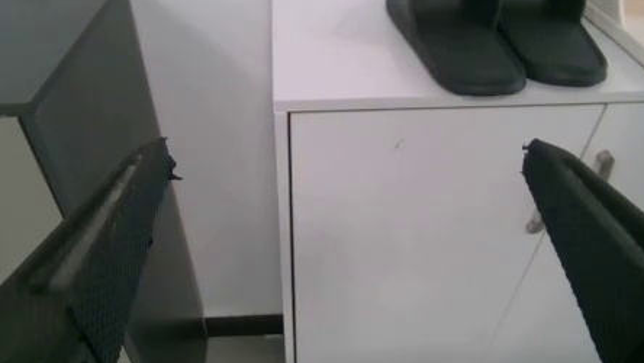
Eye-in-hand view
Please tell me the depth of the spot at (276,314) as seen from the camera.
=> 878 mm.
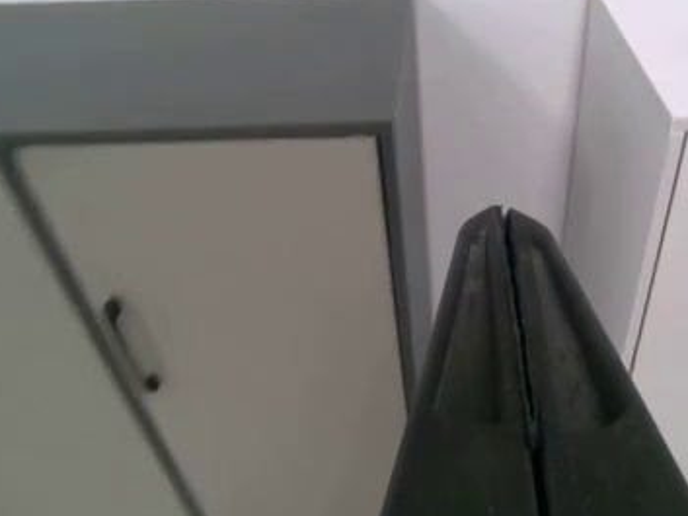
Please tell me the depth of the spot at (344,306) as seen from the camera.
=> 432 mm.
